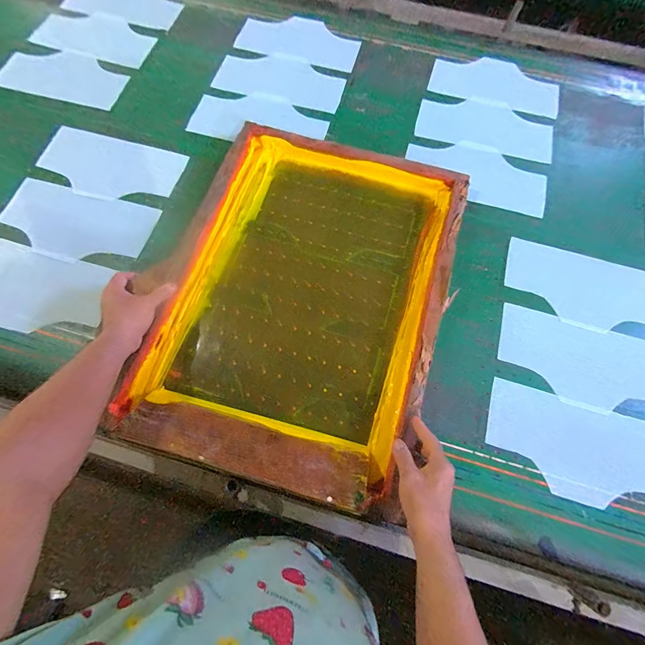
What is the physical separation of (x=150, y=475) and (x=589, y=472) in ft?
2.384

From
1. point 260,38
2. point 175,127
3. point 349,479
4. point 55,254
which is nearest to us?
point 349,479

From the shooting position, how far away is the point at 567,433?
567 millimetres

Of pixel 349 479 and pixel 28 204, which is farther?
pixel 28 204

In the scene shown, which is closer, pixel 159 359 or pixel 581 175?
pixel 159 359

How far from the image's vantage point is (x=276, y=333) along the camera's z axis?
628 mm

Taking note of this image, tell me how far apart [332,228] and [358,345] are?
0.889 ft

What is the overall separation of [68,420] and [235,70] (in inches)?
35.80

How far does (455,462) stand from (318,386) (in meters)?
0.267

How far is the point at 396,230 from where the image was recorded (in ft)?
2.322

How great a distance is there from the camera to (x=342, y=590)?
15.45 inches

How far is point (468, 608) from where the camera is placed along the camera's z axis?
35.9 centimetres

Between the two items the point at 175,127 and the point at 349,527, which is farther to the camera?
the point at 175,127

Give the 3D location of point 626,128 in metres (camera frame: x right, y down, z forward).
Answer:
(0.767, -0.488, 0.821)

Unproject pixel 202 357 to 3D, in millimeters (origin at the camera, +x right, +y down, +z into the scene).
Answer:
(-225, 66, 614)

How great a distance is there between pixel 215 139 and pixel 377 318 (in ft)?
2.016

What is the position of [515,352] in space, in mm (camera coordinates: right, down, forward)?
(370, 58, 617)

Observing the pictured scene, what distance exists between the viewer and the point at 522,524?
0.552 metres

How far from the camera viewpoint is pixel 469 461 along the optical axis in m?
0.546

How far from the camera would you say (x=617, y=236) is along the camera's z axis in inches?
28.19

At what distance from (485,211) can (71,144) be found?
0.966 m

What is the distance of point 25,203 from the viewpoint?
73.6cm

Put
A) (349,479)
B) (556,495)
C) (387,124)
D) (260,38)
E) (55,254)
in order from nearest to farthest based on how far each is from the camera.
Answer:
(349,479)
(556,495)
(55,254)
(387,124)
(260,38)
